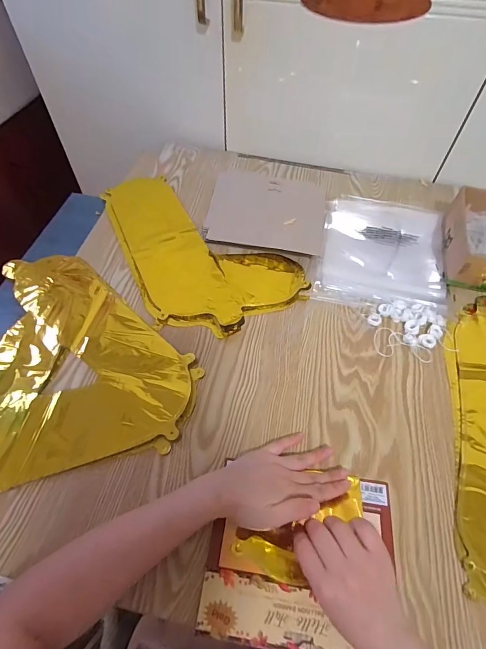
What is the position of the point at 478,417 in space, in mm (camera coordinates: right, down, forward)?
(311, 123, 468)

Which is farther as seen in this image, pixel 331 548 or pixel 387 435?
pixel 387 435

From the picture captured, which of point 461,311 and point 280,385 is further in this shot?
point 461,311

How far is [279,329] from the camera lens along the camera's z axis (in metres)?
0.54

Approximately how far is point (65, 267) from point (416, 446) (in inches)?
23.43

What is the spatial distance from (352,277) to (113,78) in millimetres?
876

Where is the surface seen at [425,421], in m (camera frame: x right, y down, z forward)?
(0.241, 0.127, 0.466)

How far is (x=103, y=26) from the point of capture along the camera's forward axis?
887 mm

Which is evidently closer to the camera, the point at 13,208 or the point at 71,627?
the point at 71,627

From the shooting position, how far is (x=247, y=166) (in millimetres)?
780

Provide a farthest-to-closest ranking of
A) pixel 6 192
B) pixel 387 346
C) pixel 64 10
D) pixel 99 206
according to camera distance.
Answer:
pixel 6 192 > pixel 64 10 > pixel 99 206 > pixel 387 346

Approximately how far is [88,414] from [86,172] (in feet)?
2.84

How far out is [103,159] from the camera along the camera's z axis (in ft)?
3.49

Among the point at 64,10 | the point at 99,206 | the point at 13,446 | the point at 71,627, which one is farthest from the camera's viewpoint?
the point at 64,10

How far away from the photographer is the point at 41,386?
47.1cm

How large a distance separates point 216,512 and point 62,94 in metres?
1.06

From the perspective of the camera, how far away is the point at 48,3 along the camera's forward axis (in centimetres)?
79.6

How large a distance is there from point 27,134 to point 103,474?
1076mm

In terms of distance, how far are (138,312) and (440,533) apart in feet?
1.58

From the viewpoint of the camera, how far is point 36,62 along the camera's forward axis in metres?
0.84

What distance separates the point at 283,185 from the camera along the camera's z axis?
2.299 feet

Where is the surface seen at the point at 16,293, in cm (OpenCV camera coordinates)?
(-36.5, -4.9, 56.7)

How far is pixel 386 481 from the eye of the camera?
42.0 cm
